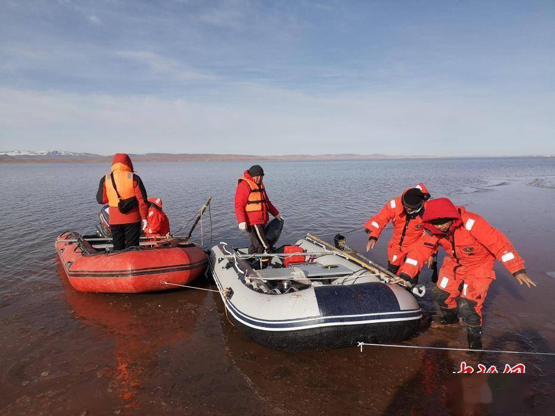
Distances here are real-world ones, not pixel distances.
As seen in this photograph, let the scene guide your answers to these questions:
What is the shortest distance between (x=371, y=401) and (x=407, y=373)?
0.56 meters

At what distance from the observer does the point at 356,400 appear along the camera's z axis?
285cm

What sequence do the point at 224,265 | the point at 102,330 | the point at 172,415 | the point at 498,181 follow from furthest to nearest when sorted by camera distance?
the point at 498,181
the point at 224,265
the point at 102,330
the point at 172,415

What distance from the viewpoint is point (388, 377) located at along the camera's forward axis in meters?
3.12

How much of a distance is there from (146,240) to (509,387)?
5559 millimetres

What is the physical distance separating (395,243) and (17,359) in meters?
4.73

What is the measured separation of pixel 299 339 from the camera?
327cm

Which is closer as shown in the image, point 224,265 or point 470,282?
point 470,282

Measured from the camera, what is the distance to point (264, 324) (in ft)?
11.2

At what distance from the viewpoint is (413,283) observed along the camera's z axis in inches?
160

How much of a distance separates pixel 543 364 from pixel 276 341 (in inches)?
104

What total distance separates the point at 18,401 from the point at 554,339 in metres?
5.42

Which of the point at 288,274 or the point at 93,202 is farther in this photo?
the point at 93,202

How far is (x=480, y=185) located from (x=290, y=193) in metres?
12.8

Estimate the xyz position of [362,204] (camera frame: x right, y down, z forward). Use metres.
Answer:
(3.61, -0.14, 13.75)

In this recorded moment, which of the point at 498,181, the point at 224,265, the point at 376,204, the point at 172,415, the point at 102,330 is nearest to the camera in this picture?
the point at 172,415

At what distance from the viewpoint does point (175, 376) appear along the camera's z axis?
322 centimetres

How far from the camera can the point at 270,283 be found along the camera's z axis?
4484 mm

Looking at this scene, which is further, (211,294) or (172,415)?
(211,294)

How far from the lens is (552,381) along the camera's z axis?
298cm

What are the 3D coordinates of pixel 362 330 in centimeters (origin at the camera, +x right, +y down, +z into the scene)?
(85, 124, 327)

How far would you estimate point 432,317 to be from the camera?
4.21 m

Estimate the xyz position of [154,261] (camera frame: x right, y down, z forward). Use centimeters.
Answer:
(-184, 81, 486)
